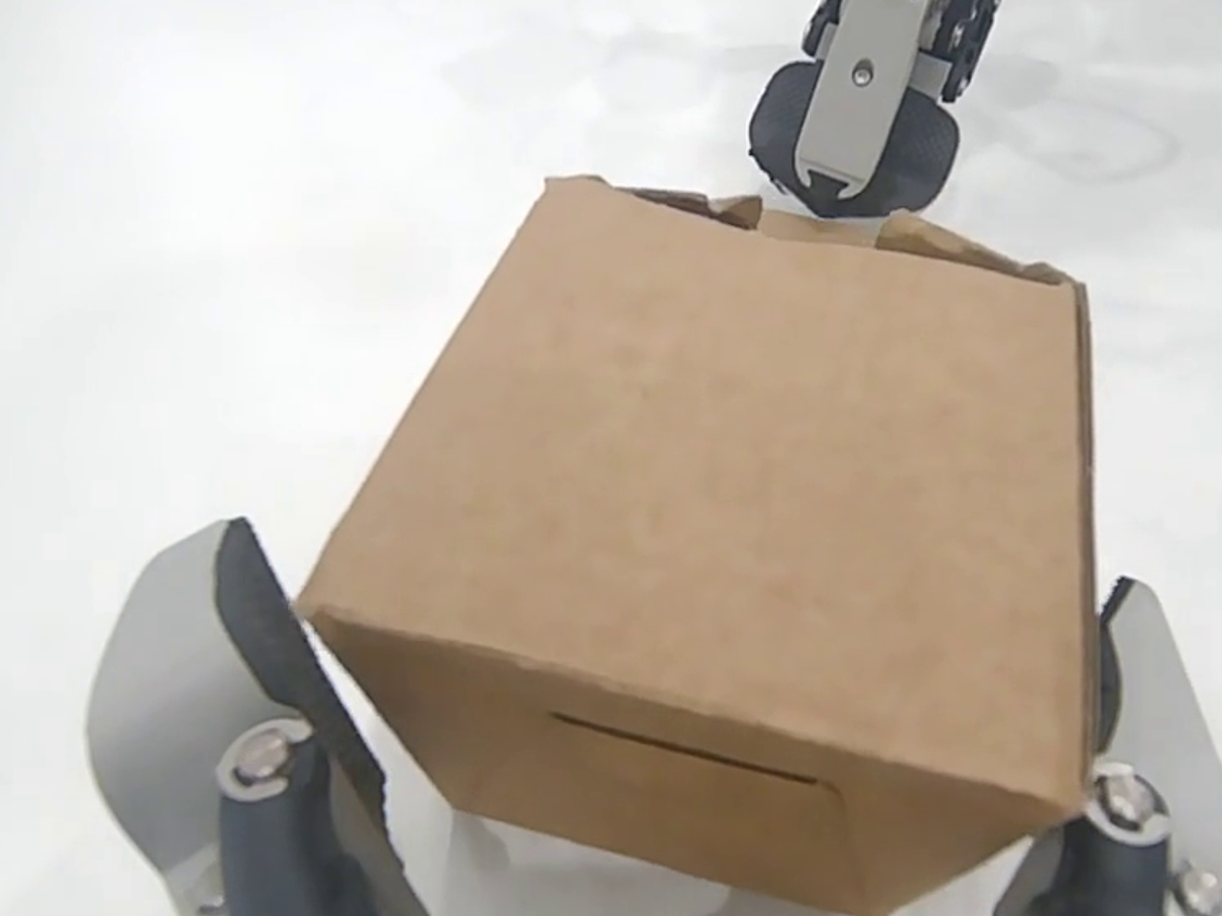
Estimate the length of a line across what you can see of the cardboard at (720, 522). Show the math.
True span: about 8.5 cm
Edges: (396, 432), (1093, 626)
Span in the image = sqrt((1093 - 396)^2 + (626 - 432)^2) = 723 px
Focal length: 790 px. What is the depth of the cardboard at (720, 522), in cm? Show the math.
Depth = focal length * true span / span in the image = 790 * 8.5 / 723 = 9.3 cm
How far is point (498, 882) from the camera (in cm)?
14.0
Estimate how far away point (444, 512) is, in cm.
9.0
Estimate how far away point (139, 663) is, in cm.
8.7
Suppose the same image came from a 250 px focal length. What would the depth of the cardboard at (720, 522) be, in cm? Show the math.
Depth = focal length * true span / span in the image = 250 * 8.5 / 723 = 2.9 cm
